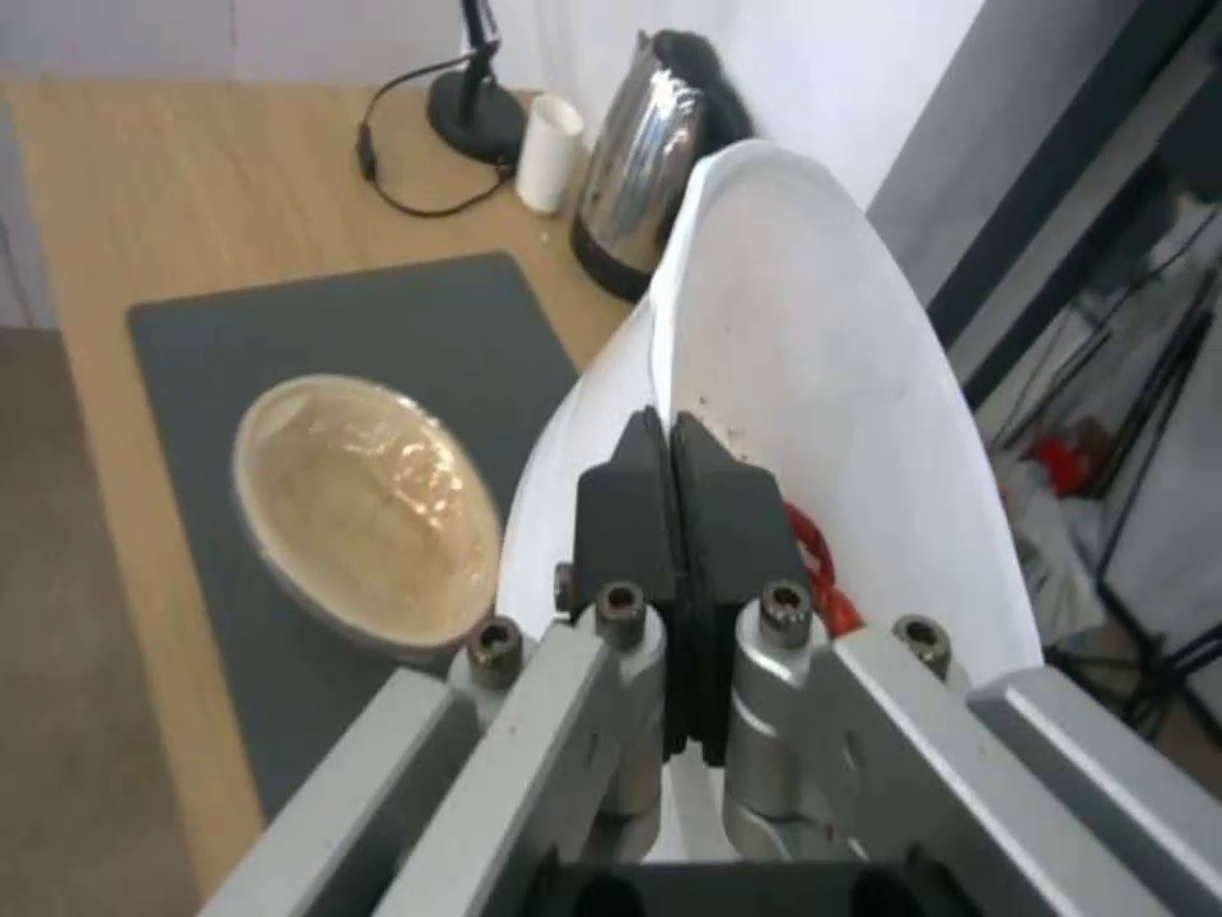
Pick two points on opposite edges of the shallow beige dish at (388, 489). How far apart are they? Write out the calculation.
Actual size ≈ 15.8 cm
Edge pixels: (290, 589), (448, 430)
Size in the image = √((448 − 290)² + (589 − 430)²) = 224 px
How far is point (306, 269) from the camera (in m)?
0.629
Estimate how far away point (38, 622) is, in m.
1.111
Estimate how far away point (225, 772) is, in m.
0.395
